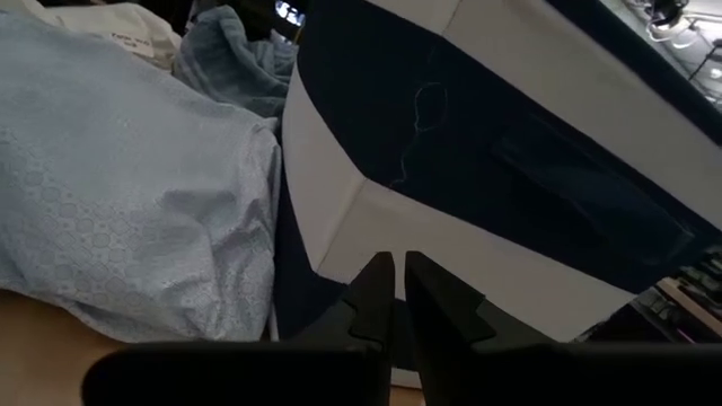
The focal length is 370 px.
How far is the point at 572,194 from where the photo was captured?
7.22 inches

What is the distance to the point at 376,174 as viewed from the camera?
170mm

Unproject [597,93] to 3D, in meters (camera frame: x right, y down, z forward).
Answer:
(0.098, -0.047, 0.151)

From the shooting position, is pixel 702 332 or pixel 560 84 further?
pixel 702 332

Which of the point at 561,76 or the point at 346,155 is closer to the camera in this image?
the point at 561,76

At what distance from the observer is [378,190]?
0.575ft

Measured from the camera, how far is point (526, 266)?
215 mm

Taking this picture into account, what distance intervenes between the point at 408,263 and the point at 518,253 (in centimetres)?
13.5

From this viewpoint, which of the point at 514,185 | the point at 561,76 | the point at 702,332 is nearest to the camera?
the point at 561,76

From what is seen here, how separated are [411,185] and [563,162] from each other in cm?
7.2

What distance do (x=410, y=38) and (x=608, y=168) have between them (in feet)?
0.382

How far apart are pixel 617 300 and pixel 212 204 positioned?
0.973ft

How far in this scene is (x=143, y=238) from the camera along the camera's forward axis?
0.199m

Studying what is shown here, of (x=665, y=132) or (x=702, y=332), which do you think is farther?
(x=702, y=332)

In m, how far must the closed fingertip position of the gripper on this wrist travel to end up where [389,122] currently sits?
0.074

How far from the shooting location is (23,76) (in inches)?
8.72

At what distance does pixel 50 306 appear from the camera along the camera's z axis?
0.207m

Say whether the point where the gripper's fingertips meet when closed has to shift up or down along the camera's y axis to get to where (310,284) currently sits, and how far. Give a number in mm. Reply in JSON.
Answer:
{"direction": "down", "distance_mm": 28}

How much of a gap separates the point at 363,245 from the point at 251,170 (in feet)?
0.393

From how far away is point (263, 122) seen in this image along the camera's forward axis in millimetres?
384

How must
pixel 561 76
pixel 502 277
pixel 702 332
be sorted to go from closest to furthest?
pixel 561 76, pixel 502 277, pixel 702 332

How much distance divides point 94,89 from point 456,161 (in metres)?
0.278

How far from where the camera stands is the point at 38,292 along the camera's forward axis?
185 mm

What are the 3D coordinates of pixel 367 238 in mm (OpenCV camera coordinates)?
(2, 18, 194)

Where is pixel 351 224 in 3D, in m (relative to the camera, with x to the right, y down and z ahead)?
(-0.006, 0.010, 0.187)

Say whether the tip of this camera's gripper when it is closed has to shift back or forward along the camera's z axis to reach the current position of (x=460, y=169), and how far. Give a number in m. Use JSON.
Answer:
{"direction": "forward", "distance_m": 0.060}

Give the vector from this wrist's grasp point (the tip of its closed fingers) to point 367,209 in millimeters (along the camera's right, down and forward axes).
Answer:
(-9, -17, 73)
